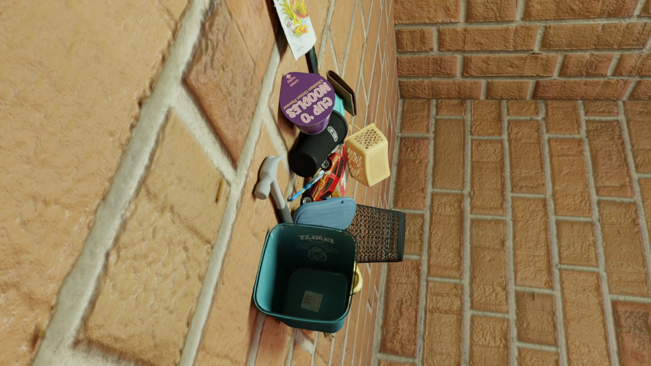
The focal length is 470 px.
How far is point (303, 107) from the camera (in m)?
1.010
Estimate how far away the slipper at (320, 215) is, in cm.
120.5
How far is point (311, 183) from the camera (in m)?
1.315
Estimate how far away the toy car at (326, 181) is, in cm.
124.2
